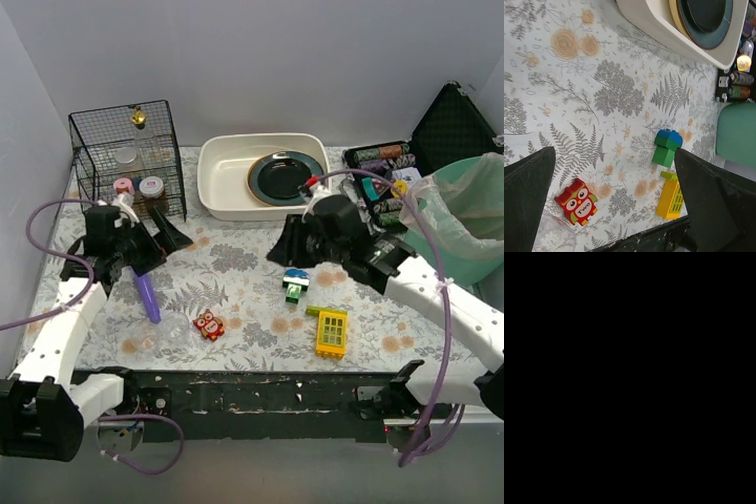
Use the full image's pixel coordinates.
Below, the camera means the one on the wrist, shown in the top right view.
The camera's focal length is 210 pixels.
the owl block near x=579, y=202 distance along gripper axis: 34 mm.
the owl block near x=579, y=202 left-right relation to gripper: Left.
